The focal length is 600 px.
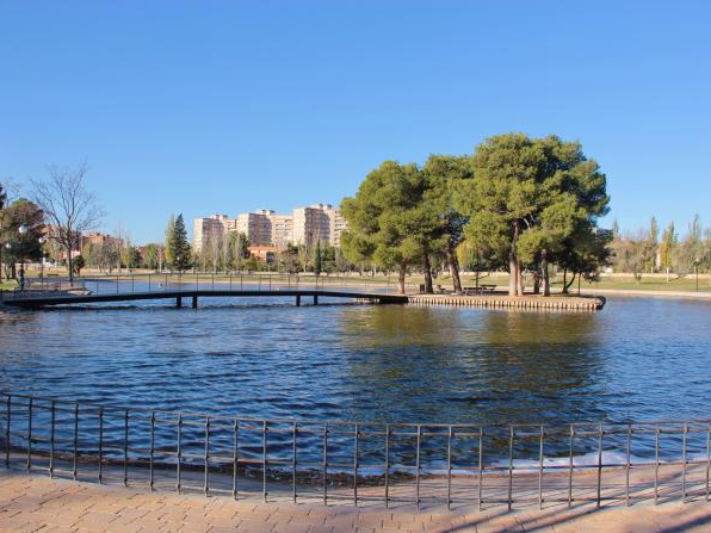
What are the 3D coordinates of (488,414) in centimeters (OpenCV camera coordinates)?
(323, 359, 1454)

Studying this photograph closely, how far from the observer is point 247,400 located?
1586cm

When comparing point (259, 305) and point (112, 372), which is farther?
point (259, 305)

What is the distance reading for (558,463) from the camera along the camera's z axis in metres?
10.9

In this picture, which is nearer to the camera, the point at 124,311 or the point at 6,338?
the point at 6,338

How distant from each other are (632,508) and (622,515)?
0.35m

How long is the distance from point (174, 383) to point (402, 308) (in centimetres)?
3448

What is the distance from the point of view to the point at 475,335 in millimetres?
31027

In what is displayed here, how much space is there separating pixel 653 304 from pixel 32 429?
57.3m

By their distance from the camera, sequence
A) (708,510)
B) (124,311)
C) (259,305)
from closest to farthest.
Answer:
(708,510) → (124,311) → (259,305)

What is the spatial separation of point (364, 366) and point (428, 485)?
12.5 metres

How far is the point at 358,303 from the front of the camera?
183ft

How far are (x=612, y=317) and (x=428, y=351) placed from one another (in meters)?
23.2

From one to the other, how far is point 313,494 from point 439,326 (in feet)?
93.0

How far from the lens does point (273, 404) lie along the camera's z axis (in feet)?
50.3

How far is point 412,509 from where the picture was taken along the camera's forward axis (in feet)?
22.1

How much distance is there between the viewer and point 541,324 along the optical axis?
37021 millimetres

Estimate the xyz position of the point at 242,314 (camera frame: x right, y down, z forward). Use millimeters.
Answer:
(-8259, 3501, 43890)

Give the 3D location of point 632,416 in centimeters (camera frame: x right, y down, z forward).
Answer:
(675, 366, 1459)

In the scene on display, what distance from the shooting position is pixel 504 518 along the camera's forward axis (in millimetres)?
6433

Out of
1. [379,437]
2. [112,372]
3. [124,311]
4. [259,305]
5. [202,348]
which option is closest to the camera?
[379,437]

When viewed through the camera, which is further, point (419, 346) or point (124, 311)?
point (124, 311)

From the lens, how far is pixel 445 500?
7365 millimetres
